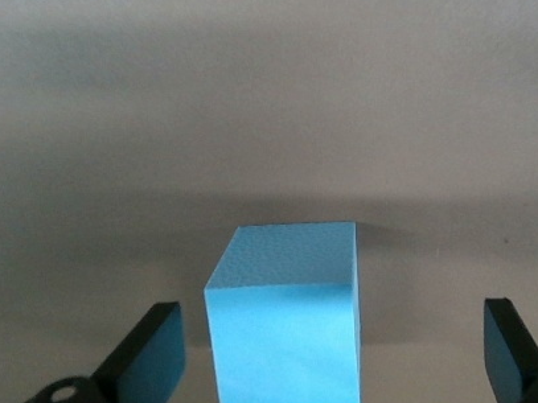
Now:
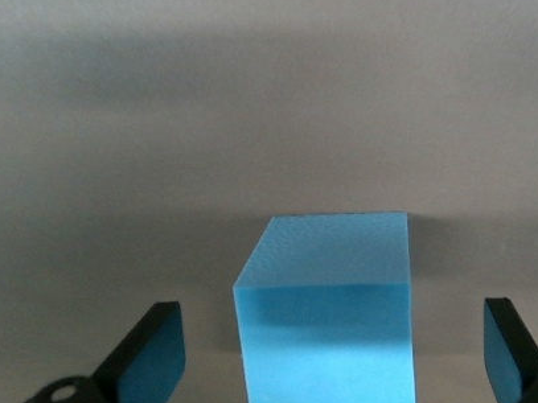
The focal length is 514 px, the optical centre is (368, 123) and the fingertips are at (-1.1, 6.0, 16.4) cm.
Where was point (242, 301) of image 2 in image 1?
[212, 302]
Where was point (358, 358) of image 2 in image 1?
[311, 346]
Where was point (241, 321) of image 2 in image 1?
[211, 319]
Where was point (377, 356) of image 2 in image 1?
[328, 345]
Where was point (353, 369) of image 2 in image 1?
[307, 357]
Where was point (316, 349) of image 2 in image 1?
[276, 341]
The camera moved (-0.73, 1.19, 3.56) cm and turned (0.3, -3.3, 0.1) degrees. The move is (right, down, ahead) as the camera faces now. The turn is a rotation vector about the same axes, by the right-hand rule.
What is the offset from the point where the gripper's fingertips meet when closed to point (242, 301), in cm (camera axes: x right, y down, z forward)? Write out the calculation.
In image 1: (212, 302)
Lens distortion: small
Without the rotation = (212, 302) rotated by (-0.3, 3.3, -0.1) degrees = (244, 302)
Disparity in x = 244 - 242 = 2 px, too small to triangulate
Depth by eye ~ 16.6 cm
Right of the camera = (x - centre x) * depth / focal length = (242 - 368) * 16.6 / 514 = -4.1 cm
Down from the camera = (y - centre y) * depth / focal length = (301 - 123) * 16.6 / 514 = 5.7 cm
Offset = (right, down, depth) - fingertips = (-4.1, 5.7, 16.6) - (-1.1, 6.0, 16.4) = (-3.0, -0.3, 0.2) cm
Would the fingertips close on that exact spot? maybe
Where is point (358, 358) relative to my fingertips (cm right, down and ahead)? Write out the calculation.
In image 1: (311, 346)
Lens distortion: small
Without the rotation = (311, 346) rotated by (-0.3, 3.3, -0.1) degrees = (341, 348)
Disparity in x = 341 - 358 = -17 px
Pixels from centre = 341 - 368 = -27 px
Depth = (focal length * move right - pixels from centre * move ahead) / disparity = (514 * (-0.73) - (-27) * 3.56) / (-17) = (-375.22 - (-96.12)) / (-17) = -279.1 / (-17) = 16.4 cm
Right of the camera = (x - centre x) * depth / focal length = (358 - 368) * 16.4 / 514 = -0.3 cm
Down from the camera = (y - centre y) * depth / focal length = (358 - 123) * 16.4 / 514 = 7.5 cm
Offset = (right, down, depth) - fingertips = (-0.3, 7.5, 16.4) - (-1.1, 6.0, 16.4) = (0.8, 1.5, 0.0) cm
Would the fingertips close on that exact spot? maybe
